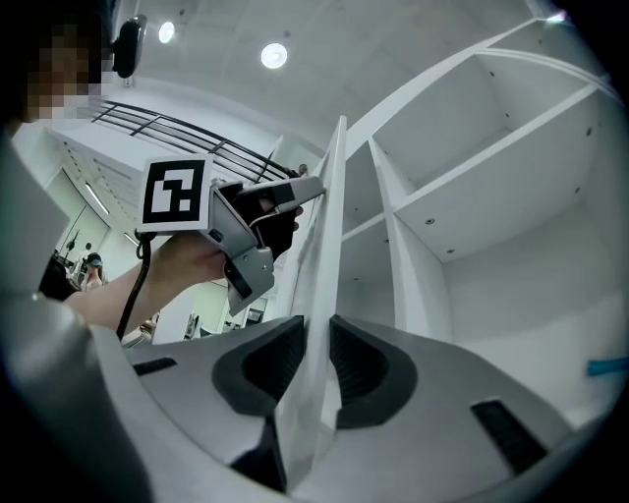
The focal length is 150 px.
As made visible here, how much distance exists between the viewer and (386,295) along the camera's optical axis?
1.309ft

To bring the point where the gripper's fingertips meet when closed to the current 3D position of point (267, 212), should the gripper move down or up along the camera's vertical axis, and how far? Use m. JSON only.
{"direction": "up", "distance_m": 0.088}

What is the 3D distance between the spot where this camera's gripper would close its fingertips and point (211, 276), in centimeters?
11.2

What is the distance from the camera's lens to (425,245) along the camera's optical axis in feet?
0.792

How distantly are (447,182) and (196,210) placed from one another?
260 mm

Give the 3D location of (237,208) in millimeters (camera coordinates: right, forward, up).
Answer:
(-74, 127, 36)

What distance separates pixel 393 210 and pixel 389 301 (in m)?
0.294

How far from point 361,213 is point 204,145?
276.5 centimetres

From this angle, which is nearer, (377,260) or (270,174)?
(377,260)

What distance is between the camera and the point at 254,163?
226.8cm

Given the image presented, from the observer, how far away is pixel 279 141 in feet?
10.249

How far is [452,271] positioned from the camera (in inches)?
10.54

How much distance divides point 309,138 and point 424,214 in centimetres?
393.4

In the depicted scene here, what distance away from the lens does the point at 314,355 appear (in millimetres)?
96

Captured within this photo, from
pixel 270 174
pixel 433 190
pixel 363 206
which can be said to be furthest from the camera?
pixel 270 174

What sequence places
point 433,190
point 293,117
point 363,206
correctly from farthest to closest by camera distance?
1. point 293,117
2. point 363,206
3. point 433,190

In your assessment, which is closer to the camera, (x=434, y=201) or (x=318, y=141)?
(x=434, y=201)

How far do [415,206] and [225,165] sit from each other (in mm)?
2723

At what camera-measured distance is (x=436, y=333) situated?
6.81 inches

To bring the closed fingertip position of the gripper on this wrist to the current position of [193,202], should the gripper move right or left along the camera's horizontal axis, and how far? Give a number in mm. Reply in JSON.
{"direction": "left", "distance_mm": 85}

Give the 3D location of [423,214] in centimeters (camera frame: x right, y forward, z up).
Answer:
(15.8, 18.9, 4.8)

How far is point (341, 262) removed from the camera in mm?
372

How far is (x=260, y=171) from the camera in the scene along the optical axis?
2.408 metres

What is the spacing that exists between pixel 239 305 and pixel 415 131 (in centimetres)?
55.7

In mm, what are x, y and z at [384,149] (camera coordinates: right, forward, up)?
(203, 372, 290)

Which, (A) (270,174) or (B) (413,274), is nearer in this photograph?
(B) (413,274)

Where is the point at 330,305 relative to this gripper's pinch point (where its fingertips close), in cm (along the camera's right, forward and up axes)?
(1.8, 0.2, 0.9)
